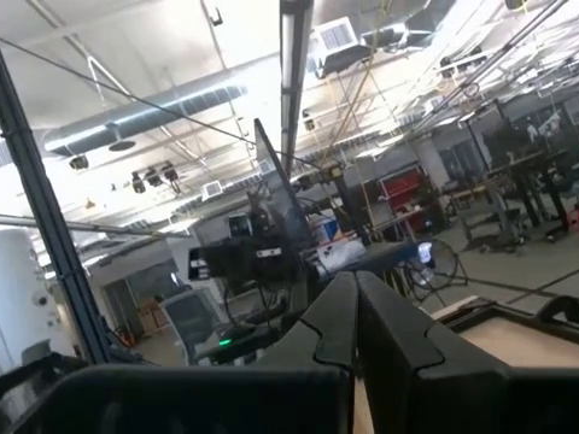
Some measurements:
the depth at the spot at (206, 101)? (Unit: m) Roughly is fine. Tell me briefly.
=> Somewhere near 3.7 m.
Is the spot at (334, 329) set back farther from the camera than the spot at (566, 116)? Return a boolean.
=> False
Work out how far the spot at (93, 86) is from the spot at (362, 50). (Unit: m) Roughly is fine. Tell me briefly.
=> roughly 2.4 m
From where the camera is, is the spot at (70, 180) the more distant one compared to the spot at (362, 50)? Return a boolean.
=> True
